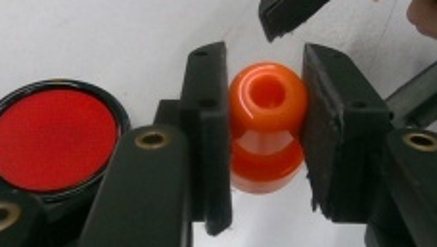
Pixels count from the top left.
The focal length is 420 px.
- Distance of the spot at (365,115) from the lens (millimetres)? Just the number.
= 83
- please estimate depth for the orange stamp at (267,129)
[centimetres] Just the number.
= 10.4
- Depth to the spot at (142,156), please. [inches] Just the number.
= 3.0
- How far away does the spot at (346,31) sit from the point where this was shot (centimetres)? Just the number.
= 28.3
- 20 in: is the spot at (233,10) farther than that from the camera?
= No
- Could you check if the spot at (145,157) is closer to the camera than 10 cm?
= Yes
